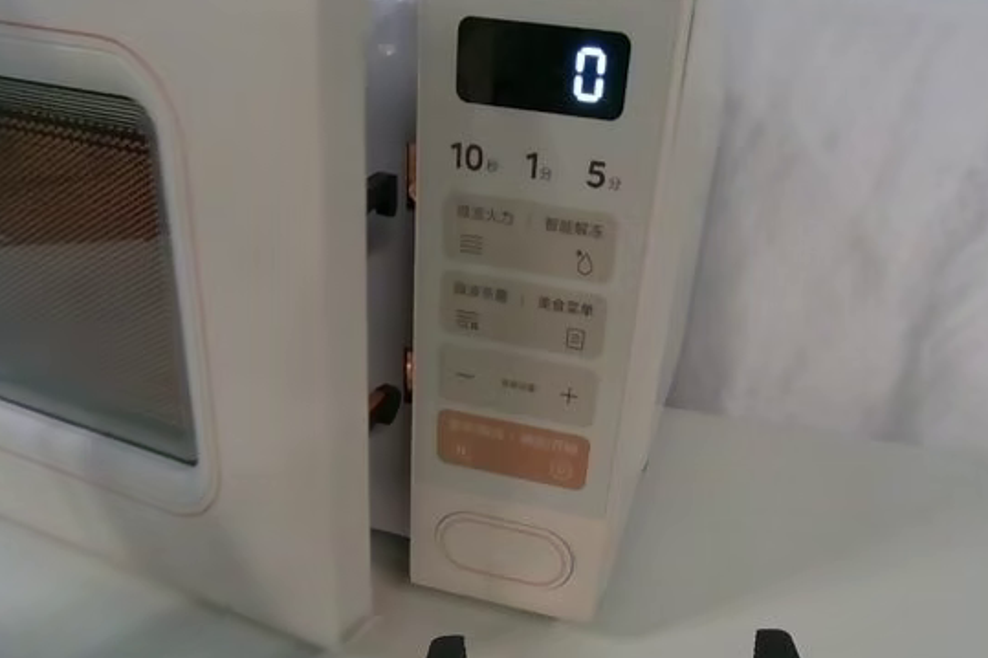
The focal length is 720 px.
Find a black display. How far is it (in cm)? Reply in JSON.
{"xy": [530, 66], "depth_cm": 21.6}
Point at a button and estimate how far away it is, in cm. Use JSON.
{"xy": [501, 548], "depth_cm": 29.1}
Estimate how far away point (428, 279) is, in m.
0.251
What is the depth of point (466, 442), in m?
0.273
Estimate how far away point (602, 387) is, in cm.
25.3
